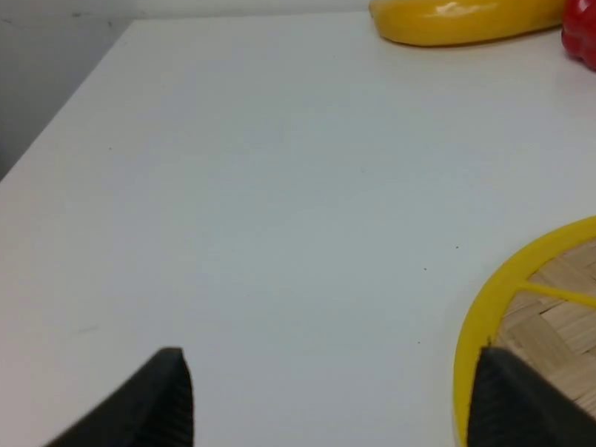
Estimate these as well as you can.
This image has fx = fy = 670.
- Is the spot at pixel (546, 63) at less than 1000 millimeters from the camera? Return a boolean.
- True
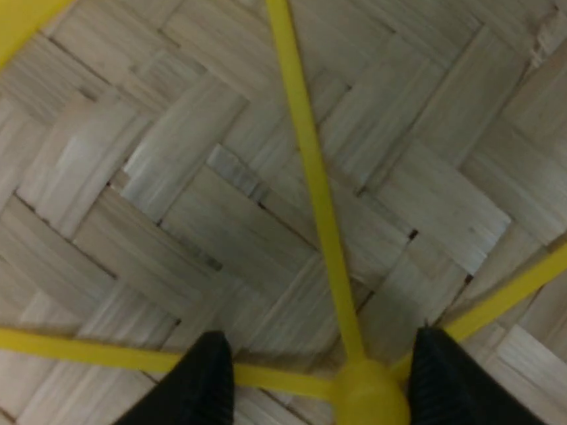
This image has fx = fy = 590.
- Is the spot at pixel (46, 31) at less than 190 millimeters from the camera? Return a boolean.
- True
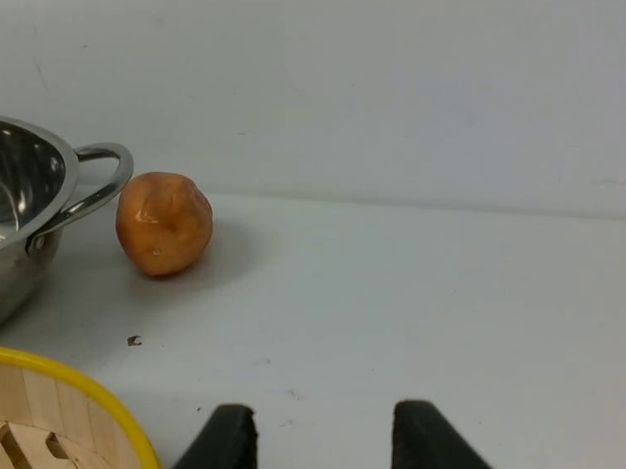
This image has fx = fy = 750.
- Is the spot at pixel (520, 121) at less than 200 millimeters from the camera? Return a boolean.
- False
